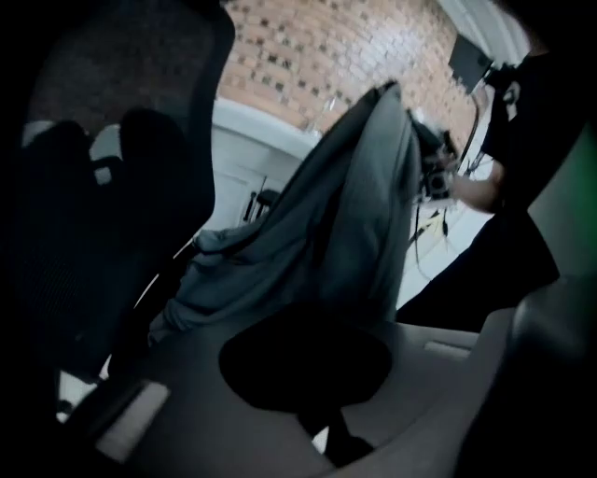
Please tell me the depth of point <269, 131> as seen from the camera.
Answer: 28.7 centimetres.
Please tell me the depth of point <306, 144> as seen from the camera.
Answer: 31.7 centimetres.
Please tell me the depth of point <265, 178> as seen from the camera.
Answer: 40.8 centimetres.
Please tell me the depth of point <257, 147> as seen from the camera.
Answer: 33.4 centimetres.
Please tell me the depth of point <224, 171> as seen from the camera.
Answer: 36.4 centimetres.
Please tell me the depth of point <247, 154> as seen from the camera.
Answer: 34.4 centimetres.
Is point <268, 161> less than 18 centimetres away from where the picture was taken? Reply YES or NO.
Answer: NO.
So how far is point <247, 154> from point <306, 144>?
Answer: 16.2 centimetres.
